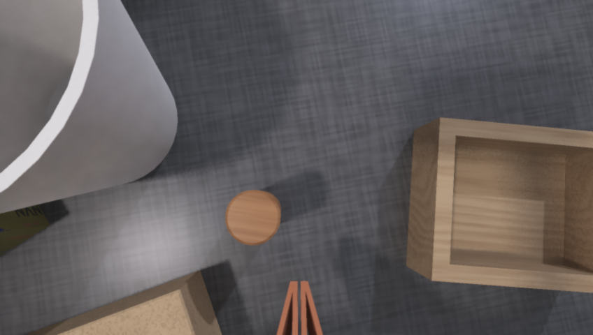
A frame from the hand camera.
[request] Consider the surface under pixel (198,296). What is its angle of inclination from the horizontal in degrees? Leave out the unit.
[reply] 90
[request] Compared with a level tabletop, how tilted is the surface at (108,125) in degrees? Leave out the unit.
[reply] 82
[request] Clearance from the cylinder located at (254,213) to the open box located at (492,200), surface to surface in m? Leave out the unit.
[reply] 0.063
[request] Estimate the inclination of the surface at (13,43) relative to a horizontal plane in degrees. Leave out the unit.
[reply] 82
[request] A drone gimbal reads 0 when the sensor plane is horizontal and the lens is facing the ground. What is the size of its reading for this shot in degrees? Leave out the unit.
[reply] 5
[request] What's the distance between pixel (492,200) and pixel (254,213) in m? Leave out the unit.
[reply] 0.118
